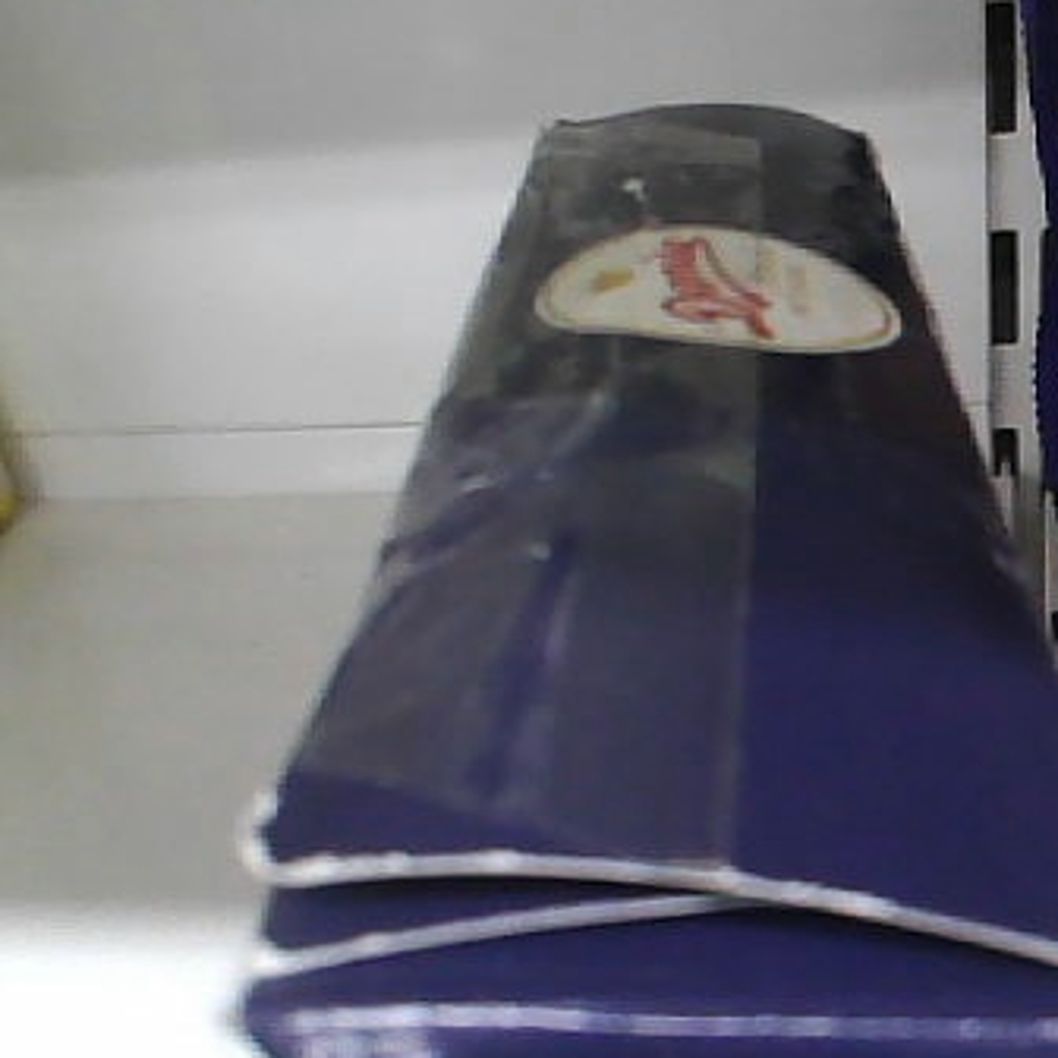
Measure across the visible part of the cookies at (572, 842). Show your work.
Real span ≈ 4.2 cm
Endpoints: (256, 963), (1053, 659)
Apparent span = sqrt((1053 - 256)^2 + (963 - 659)^2) = 853 px
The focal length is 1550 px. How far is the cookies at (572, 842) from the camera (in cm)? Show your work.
Depth = focal length * real span / apparent span = 1550 * 4.2 / 853 = 7.6 cm
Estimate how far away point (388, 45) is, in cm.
36.0
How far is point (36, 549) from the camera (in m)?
0.409
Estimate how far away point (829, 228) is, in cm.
14.1
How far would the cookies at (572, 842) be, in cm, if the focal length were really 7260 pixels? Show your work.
Depth = focal length * real span / apparent span = 7260 * 4.2 / 853 = 35.7 cm
